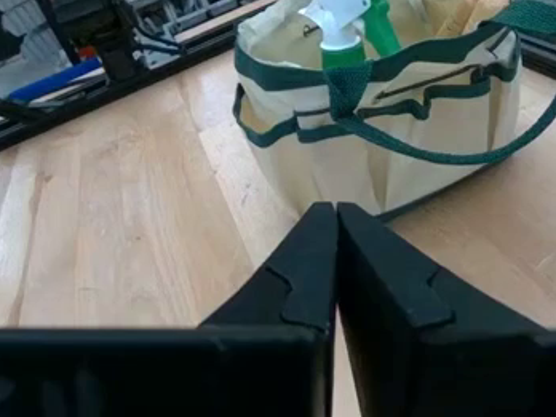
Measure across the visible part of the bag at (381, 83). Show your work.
Real size ≈ 18.2 cm
Edge pixels: (253, 148), (543, 3)
Apparent size = √((543 − 253)² + (148 − 3)²) = 324 px
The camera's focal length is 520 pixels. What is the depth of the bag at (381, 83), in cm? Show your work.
Distance = focal length × real size / apparent size = 520 × 18.2 / 324 = 29.2 cm
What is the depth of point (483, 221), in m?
0.344
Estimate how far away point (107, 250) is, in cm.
45.3
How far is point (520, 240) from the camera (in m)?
0.321
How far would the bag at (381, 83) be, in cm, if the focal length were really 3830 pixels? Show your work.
Distance = focal length × real size / apparent size = 3830 × 18.2 / 324 = 215.1 cm
